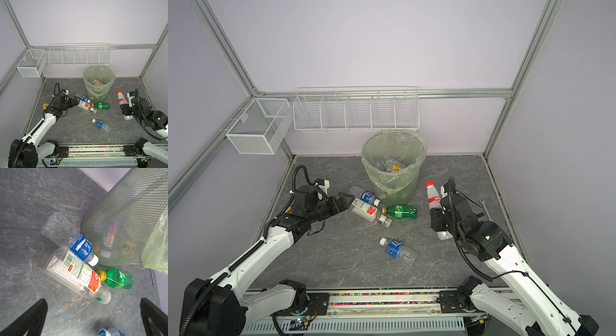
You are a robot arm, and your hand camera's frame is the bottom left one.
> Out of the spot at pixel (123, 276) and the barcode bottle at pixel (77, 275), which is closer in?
the barcode bottle at pixel (77, 275)
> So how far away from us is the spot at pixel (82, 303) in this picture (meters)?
roughly 0.269m
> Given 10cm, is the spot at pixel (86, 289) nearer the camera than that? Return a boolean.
false
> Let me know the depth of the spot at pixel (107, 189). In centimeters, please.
roughly 47.2cm
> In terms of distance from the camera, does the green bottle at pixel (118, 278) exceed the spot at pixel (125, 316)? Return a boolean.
false
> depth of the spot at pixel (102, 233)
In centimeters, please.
roughly 24.5cm
